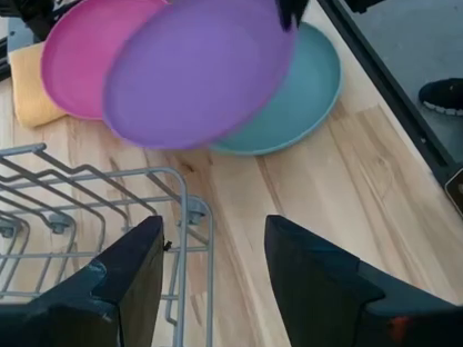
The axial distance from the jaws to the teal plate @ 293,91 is 309 mm.
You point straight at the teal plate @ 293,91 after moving 109 mm to the right and 4 mm up.
